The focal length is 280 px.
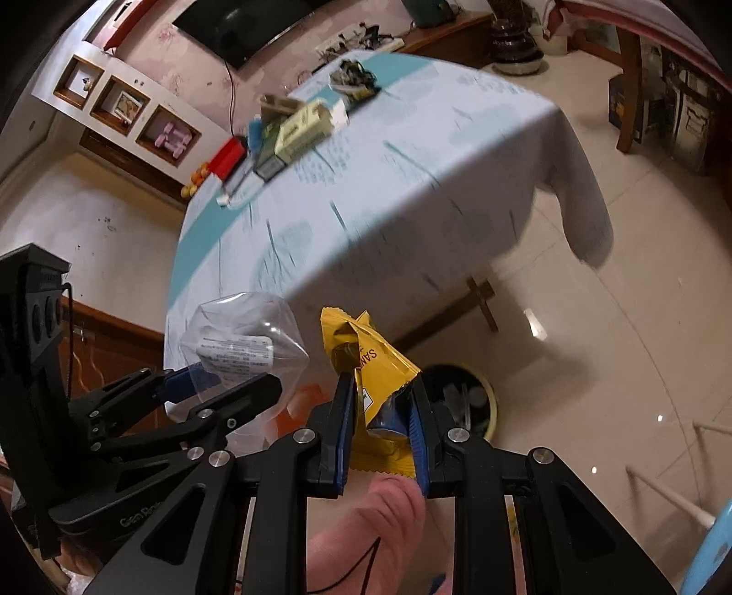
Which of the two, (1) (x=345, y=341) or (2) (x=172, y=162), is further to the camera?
(2) (x=172, y=162)

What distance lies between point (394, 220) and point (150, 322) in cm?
270.6

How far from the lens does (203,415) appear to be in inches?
3.72

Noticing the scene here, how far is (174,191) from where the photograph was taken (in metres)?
2.57

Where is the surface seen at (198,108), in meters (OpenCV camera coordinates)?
(-1.195, -1.353, 1.240)

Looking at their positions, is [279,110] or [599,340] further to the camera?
[599,340]

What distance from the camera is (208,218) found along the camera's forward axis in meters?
0.48

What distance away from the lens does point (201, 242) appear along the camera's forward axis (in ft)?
1.47

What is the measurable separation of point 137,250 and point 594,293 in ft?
11.44

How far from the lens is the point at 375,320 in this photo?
323mm

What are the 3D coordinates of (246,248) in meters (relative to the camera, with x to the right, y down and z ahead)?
(-0.163, -0.077, 0.322)

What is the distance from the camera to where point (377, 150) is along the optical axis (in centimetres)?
26.6

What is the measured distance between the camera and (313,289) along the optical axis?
25.6cm

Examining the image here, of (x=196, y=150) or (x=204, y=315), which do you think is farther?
(x=196, y=150)

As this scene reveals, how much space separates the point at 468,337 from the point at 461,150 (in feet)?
2.27

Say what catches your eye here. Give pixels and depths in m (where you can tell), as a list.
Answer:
- yellow wrapper (370,361): 0.113 m
- bin (466,403)

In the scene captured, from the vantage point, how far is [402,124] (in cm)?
26.7

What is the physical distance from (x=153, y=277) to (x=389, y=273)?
2972mm
